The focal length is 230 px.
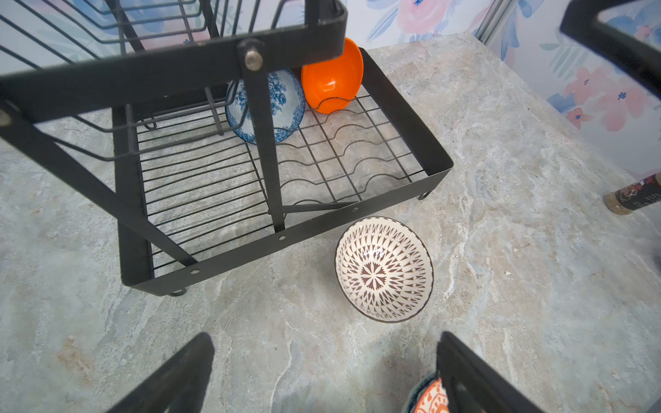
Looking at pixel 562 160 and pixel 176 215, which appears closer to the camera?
pixel 176 215

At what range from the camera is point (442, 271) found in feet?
1.075

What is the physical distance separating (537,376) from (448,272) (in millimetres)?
144

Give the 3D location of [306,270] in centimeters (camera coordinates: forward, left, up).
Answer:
(31.1, 2.6, -7.4)

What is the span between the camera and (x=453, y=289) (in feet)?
1.043

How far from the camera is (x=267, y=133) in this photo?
5.62 inches

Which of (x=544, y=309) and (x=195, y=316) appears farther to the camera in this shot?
(x=544, y=309)

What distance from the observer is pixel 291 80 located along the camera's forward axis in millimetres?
344

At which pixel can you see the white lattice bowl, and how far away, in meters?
(384, 268), 0.308 meters

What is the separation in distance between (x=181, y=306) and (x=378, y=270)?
0.247 metres

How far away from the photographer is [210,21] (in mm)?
304

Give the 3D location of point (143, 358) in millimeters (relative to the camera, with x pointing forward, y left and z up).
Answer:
(253, 199, -151)

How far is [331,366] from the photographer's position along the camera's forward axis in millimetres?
266

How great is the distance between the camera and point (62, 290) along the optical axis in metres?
0.274

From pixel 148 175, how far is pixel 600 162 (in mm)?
813

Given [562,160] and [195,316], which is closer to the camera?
[195,316]

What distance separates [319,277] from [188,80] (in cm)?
25.3

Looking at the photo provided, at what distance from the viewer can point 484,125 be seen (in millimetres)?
470
